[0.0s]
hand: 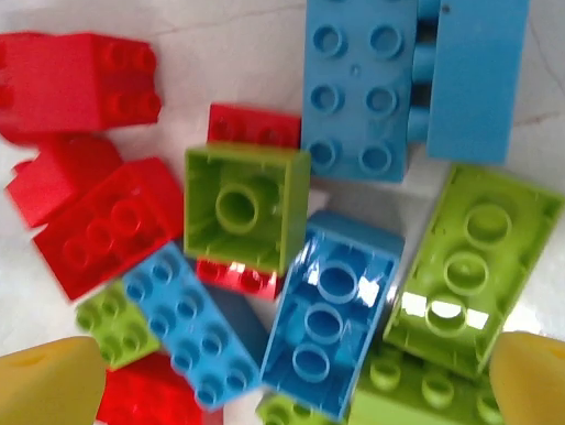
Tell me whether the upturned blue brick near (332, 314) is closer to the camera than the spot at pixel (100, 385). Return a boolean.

false

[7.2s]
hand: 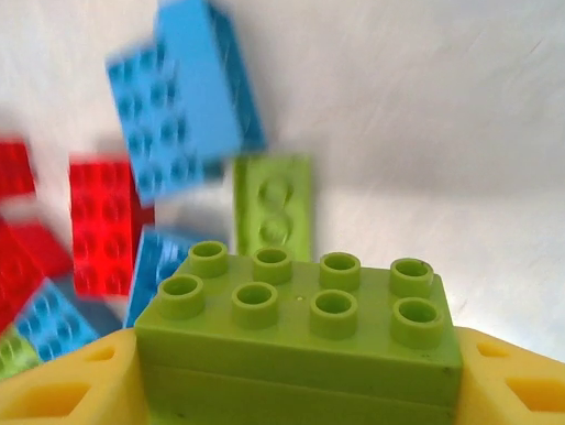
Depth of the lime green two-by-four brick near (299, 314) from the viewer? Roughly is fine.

Estimated at 8cm.

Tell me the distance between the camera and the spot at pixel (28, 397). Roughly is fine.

The camera is 7cm from the spot at pixel (28, 397).

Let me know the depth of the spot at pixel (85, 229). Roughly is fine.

I'd estimate 20cm.

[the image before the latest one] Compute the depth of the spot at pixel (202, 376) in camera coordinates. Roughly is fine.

Roughly 17cm from the viewpoint.

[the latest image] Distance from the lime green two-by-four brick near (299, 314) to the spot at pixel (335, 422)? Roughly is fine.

It comes to 2cm.

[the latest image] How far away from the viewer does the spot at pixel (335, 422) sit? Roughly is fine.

I'd say 8cm.

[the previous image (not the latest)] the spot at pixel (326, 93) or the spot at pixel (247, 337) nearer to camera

The spot at pixel (326, 93) sits closer.

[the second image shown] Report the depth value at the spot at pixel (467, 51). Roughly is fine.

About 16cm from the camera.

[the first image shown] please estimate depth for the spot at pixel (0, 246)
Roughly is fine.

Somewhere near 22cm.

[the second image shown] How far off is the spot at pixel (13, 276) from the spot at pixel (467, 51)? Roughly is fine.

Straight line: 23cm.

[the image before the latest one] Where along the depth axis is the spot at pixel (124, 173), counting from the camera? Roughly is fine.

Close to 16cm.

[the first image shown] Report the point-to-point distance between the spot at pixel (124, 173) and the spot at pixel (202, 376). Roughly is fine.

I get 8cm.

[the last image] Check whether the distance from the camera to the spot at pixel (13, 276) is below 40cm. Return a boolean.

true

